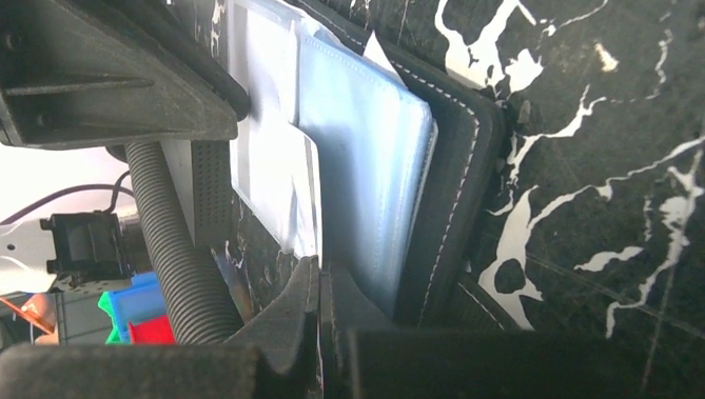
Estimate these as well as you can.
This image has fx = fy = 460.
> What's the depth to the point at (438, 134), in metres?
0.098 m
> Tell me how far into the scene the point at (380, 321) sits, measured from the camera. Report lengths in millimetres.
88 mm
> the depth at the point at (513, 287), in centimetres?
9.6 cm
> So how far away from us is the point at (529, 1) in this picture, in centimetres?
8.1 cm
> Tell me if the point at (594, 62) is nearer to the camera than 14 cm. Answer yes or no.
yes
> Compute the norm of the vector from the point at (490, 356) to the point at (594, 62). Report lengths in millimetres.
58 mm
